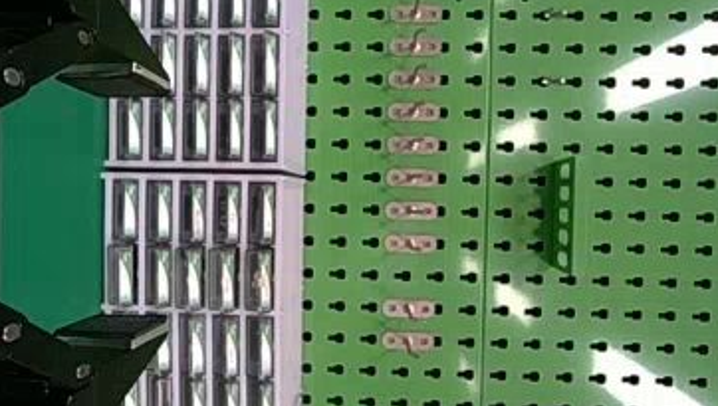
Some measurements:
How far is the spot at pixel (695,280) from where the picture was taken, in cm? Close to 63.1 cm.
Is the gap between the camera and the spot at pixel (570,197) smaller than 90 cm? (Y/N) Y
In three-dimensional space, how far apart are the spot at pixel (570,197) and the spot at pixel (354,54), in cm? 37.3 cm or so.
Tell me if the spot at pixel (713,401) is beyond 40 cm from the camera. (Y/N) Y
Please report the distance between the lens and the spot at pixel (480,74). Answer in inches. Around 25.4 in.
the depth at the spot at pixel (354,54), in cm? That's 65.3 cm.
